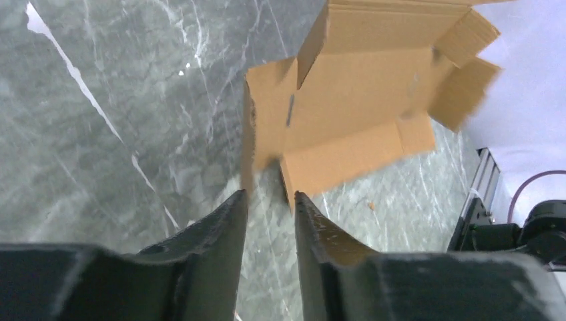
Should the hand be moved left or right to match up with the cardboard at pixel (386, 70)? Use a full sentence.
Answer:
To bring the tool in line with the cardboard at pixel (386, 70), nudge it right.
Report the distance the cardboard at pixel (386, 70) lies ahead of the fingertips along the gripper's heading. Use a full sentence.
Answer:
Depth-wise, along the approach, the cardboard at pixel (386, 70) lies in front of the fingers by 167 millimetres.
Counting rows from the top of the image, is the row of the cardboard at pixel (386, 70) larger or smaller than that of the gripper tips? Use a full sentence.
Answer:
The row number is smaller for the cardboard at pixel (386, 70).
